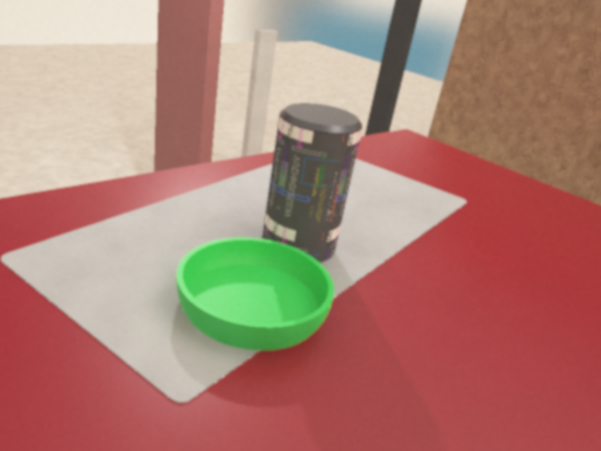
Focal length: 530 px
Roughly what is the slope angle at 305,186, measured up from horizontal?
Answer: 90°
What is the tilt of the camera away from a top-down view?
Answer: 63°
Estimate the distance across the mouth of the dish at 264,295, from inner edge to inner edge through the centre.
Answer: 10.5 cm
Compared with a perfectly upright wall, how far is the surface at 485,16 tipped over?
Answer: 0°
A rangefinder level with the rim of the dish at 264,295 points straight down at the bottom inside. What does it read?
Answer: 2.1 cm
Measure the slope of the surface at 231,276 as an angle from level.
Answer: 0°
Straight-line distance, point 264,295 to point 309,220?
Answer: 7.3 cm
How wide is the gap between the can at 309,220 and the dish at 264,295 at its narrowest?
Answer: 1.0 cm
